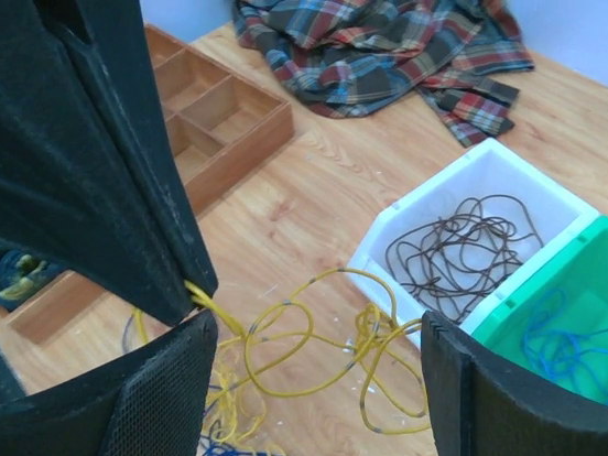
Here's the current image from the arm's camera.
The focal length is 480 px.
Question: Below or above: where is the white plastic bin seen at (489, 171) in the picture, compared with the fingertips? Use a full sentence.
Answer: The white plastic bin seen at (489, 171) appears above the fingertips in the picture.

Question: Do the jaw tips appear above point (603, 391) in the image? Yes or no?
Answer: Yes.

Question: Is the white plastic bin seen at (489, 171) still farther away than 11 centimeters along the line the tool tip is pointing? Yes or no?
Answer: yes

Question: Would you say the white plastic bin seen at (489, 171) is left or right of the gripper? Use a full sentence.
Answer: To line up with the white plastic bin seen at (489, 171), the gripper must shift right.

